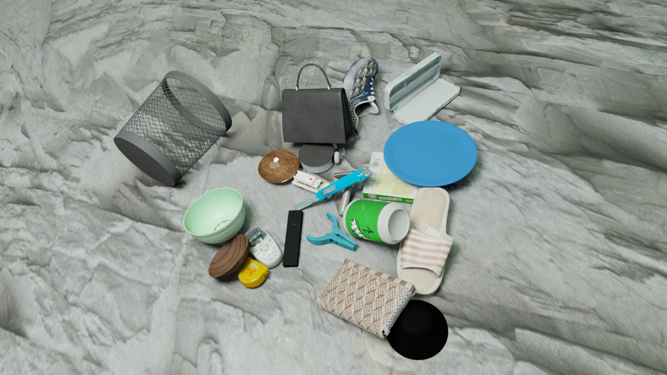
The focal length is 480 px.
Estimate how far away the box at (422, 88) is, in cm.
130.3
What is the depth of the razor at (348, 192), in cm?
115.8
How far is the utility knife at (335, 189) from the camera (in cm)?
114.5
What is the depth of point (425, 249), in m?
1.016
